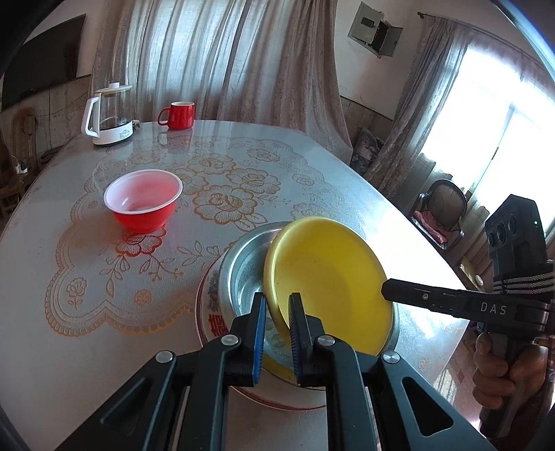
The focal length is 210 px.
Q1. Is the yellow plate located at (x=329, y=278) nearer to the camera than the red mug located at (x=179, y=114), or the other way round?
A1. The yellow plate

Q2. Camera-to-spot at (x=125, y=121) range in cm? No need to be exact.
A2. 41 centimeters

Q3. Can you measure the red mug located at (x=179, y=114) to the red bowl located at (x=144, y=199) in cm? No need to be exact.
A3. 42 centimeters

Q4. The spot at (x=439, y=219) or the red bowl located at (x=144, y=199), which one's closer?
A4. The red bowl located at (x=144, y=199)

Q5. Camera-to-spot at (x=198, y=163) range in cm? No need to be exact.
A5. 43 centimeters

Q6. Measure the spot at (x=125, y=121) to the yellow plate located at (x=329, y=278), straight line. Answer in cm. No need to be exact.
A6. 64 centimeters

